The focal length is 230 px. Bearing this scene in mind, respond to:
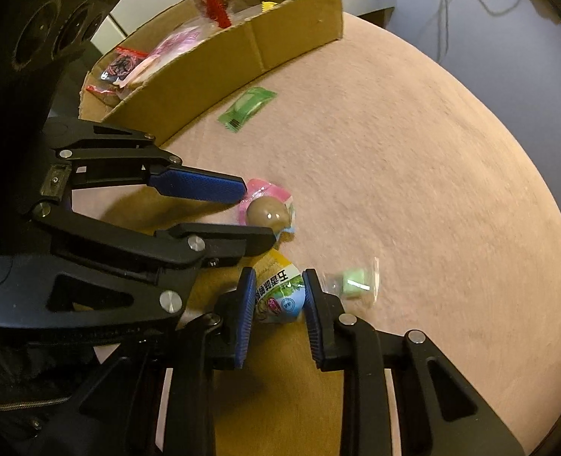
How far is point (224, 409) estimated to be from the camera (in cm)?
11.6

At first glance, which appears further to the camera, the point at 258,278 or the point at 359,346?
the point at 258,278

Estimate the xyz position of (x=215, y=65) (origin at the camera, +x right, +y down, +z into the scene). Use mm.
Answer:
(-47, -117, 133)

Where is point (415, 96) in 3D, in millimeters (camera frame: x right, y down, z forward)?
(107, -101, 137)

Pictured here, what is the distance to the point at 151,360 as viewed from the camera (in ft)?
0.190

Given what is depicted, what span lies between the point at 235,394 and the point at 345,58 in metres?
0.271

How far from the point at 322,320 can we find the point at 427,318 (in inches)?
3.09

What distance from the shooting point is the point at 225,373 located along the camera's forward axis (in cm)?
12.2

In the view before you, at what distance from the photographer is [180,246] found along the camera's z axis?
0.249 ft

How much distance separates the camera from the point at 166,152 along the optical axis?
0.362 ft

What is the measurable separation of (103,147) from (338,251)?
0.140 m

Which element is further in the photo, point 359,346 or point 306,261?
point 306,261

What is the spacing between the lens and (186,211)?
0.151 metres

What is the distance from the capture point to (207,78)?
0.140 metres

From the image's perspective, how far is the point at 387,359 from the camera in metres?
0.065

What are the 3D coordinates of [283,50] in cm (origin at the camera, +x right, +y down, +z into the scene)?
(0.3, -14.7, 15.2)

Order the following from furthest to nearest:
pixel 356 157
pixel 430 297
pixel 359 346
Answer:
pixel 356 157 → pixel 430 297 → pixel 359 346

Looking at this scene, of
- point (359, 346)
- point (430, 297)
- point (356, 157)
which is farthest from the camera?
point (356, 157)

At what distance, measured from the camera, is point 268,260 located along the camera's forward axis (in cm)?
12.1

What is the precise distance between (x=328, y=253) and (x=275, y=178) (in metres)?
0.057

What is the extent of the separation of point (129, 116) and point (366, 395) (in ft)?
0.632

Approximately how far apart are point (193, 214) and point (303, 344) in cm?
10.8
